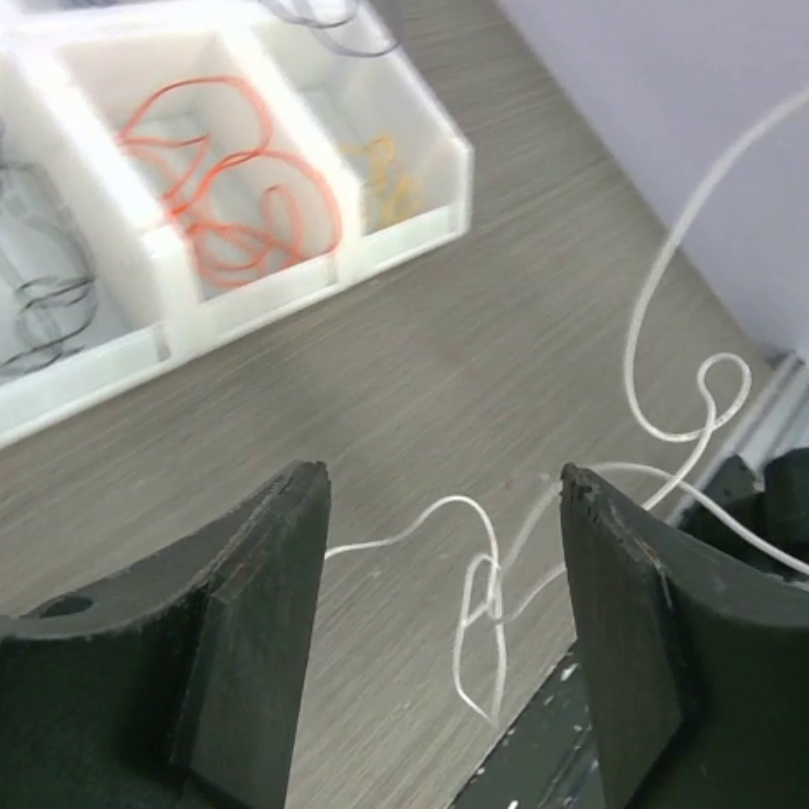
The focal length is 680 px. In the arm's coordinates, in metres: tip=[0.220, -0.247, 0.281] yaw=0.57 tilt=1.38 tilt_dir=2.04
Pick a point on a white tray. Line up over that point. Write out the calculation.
White tray: at (65, 75)
Going straight down, the gripper lands at: (200, 637)
Error right in the picture ≈ -0.128 m
Error up in the picture ≈ 0.260 m
Picture right, in the arm's axes = (cos(yaw), sin(yaw)) = (cos(0.57), sin(0.57)) = (0.842, 0.540)
Picture up, in the arm's axes = (-sin(yaw), cos(yaw)) = (-0.540, 0.842)
Move = error right × picture right + error up × picture up = -0.128 × (0.842, 0.540) + 0.260 × (-0.540, 0.842) = (-0.248, 0.150) m
Goal = tip + move = (0.220, -0.247) + (-0.248, 0.150) = (-0.028, -0.097) m
Distance to move = √((-0.248)² + 0.150²) = 0.290 m
Lined up already (within 0.02 m)? 0.290 ≥ 0.02, so no
